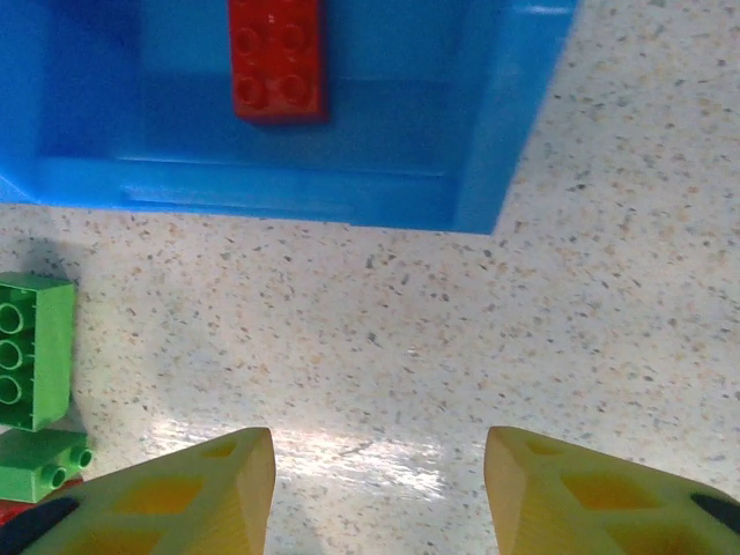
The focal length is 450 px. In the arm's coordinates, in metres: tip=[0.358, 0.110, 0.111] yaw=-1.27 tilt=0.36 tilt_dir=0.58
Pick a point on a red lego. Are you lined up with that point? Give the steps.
Red lego: pixel (278, 58)
Going straight down, the gripper lands at: (401, 338)
Offset right in the image: about -0.041 m
Offset up in the image: about 0.105 m
Image right, in the arm's axes = (cos(yaw), sin(yaw)) = (cos(-1.27), sin(-1.27)) = (0.296, -0.955)
Image up, in the arm's axes = (-sin(yaw), cos(yaw)) = (0.955, 0.296)
Move = offset right * image right + offset up * image up = -0.041 * (0.296, -0.955) + 0.105 * (0.955, 0.296) = (0.088, 0.070) m
New position = tip + move = (0.358, 0.110) + (0.088, 0.070) = (0.446, 0.180) m
Length of the move = sqrt(0.088^2 + 0.070^2) = 0.112 m
Lined up (within 0.02 m)? 0.112 >= 0.02, so no
